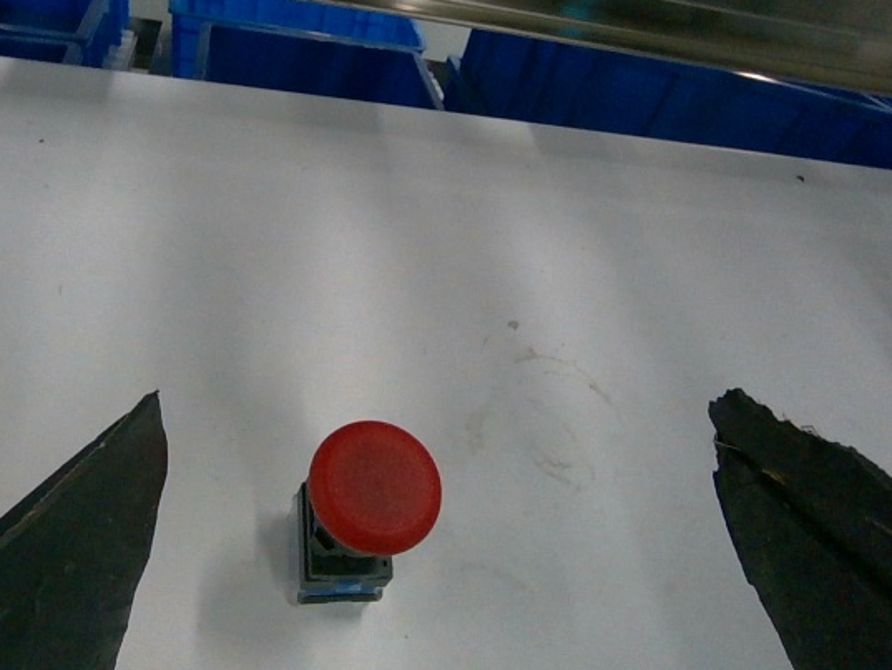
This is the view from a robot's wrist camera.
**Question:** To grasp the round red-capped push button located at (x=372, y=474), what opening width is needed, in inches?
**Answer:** 1.5 in

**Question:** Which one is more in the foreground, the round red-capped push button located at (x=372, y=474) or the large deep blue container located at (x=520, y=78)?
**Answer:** the round red-capped push button

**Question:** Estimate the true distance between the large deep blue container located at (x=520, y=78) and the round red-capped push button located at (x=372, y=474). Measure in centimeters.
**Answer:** 71.6 cm

